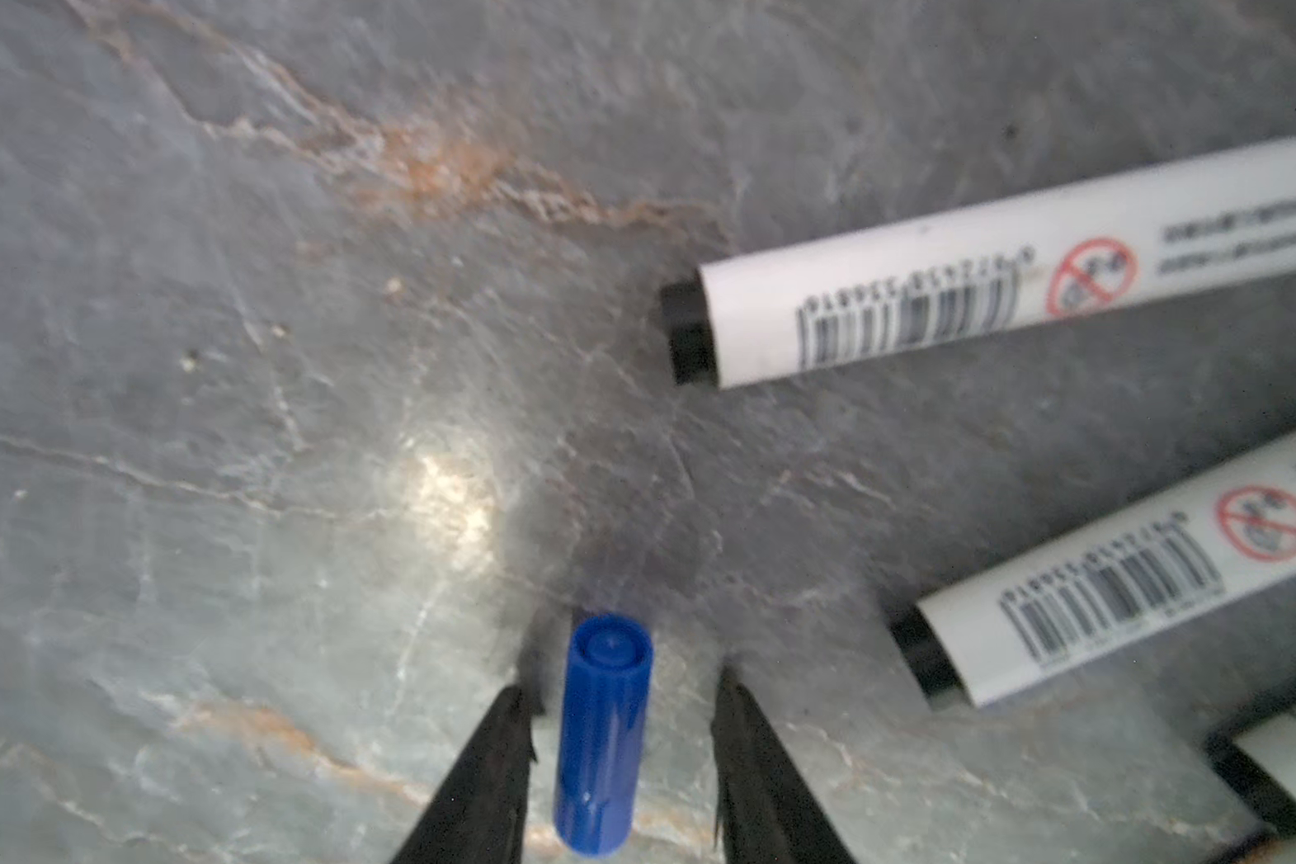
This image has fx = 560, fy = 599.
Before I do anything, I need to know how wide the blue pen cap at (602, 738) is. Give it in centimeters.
About 1.3 cm, judging by the image.
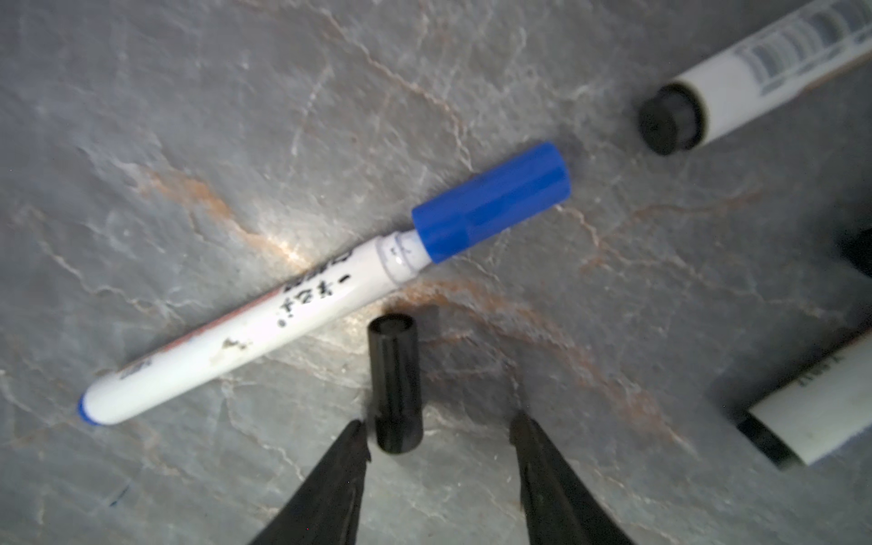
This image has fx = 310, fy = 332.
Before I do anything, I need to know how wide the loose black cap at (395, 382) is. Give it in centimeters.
About 1.3 cm, judging by the image.
